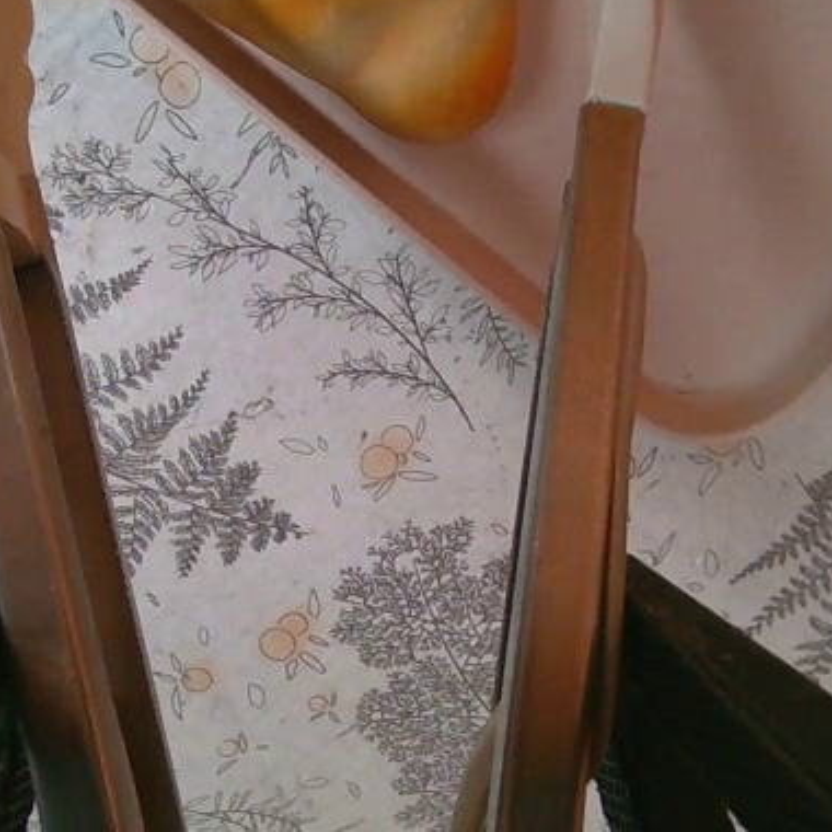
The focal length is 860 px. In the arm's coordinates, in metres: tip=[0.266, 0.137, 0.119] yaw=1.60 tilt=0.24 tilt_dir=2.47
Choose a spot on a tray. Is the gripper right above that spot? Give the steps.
Tray: pixel (822, 147)
Spot straight below the gripper: (235, 321)
Gap right in the picture ≈ 0.143 m
Gap up in the picture ≈ 0.037 m
Picture right, in the arm's axes = (cos(yaw), sin(yaw)) = (cos(1.60), sin(1.60)) = (-0.029, 1.000)
Picture up, in the arm's axes = (-sin(yaw), cos(yaw)) = (-1.000, -0.029)
Move = gap right * picture right + gap up * picture up = 0.143 * (-0.029, 1.000) + 0.037 * (-1.000, -0.029) = (-0.041, 0.142) m
New position = tip + move = (0.266, 0.137) + (-0.041, 0.142) = (0.225, 0.279) m
Length of the move = sqrt((-0.041)^2 + 0.142^2) = 0.148 m
Lined up (within 0.02 m)? 0.148 >= 0.02, so no
